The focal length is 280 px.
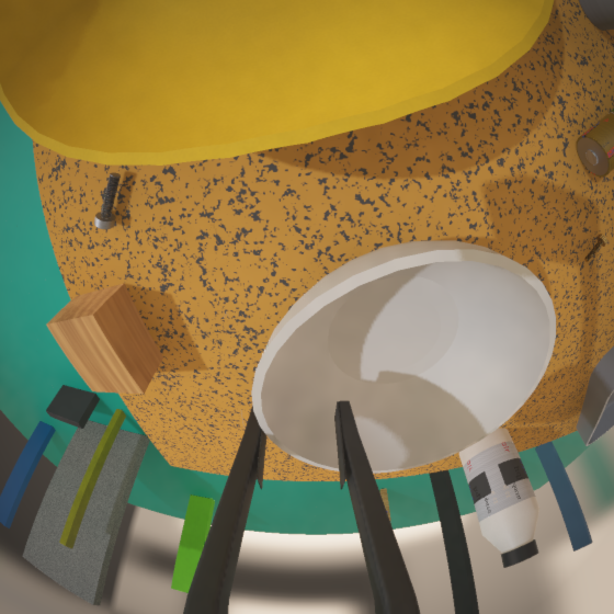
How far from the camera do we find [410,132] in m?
0.08

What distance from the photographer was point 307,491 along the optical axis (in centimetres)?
192.5

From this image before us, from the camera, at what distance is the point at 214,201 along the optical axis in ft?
0.31

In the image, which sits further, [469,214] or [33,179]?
[33,179]

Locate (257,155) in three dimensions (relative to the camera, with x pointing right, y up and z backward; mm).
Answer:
(-17, 52, -84)

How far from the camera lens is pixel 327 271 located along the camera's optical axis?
0.356ft

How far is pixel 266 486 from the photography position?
6.150ft

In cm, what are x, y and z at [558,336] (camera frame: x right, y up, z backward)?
(16.6, -1.9, -12.7)

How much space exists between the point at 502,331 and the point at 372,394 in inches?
2.86

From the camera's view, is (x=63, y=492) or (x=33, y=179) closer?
(x=33, y=179)

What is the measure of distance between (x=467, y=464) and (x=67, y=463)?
228.6 centimetres

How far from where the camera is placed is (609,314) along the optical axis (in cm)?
11.7

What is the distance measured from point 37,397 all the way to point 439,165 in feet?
9.56

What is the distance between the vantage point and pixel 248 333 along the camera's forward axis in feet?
0.41

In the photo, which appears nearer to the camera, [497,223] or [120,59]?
[120,59]

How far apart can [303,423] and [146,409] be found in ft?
0.42

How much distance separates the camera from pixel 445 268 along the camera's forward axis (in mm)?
93
